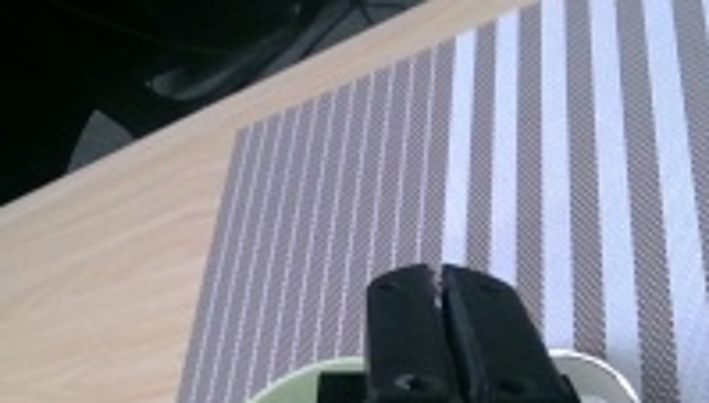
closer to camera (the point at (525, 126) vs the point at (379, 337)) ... the point at (379, 337)
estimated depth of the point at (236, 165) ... 18.1 in
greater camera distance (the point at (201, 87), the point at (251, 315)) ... the point at (201, 87)
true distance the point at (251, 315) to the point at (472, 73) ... 6.2 in
